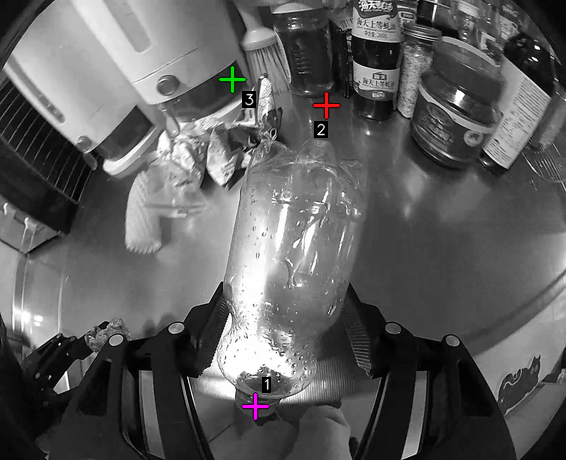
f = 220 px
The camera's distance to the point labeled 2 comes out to twenty-four centimetres.
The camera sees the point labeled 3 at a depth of twenty-three centimetres.
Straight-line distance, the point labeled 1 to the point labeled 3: thirty-four centimetres.
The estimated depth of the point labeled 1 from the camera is ten centimetres.
